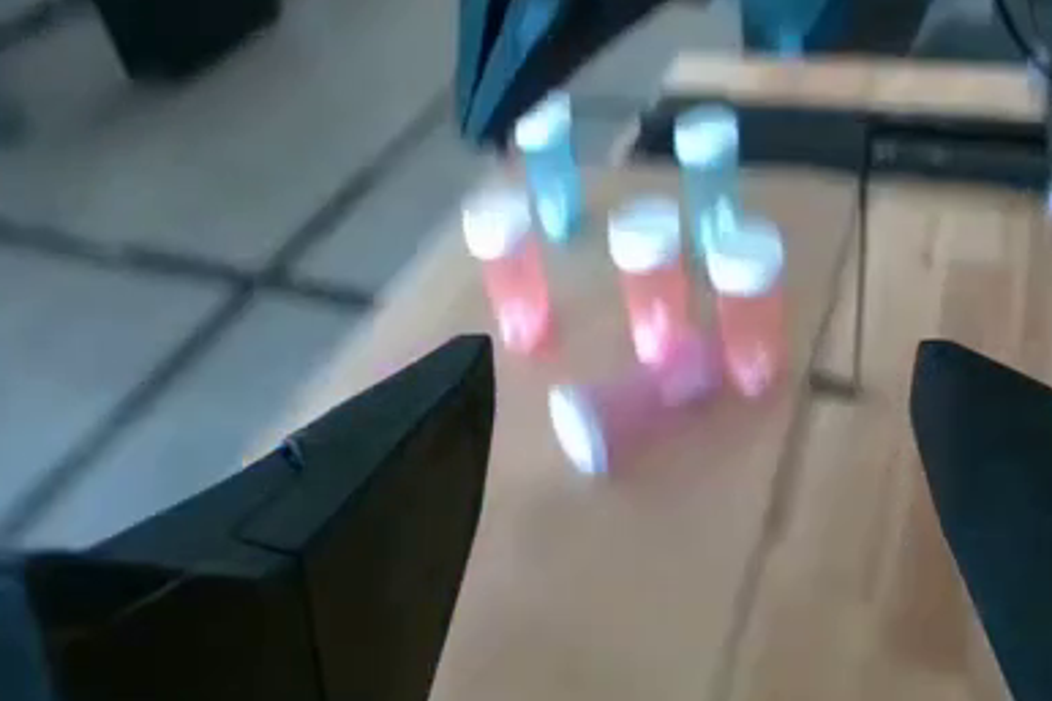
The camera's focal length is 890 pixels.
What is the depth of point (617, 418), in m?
0.33
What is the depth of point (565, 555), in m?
0.29
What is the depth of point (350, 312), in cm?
198.3
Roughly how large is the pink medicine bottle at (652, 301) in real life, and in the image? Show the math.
True size ≈ 6.6 cm
Endpoints: (640, 199), (660, 361)
Size in pixels = sqrt((660 - 640)^2 + (361 - 199)^2) = 163 px
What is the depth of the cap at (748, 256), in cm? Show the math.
True size ≈ 2.6 cm
Endpoints: (707, 256), (783, 256)
Size in pixels = 783 - 707 = 76 px
Distance = focal length * true size / size in pixels = 890 * 2.6 / 76 = 30.4 cm
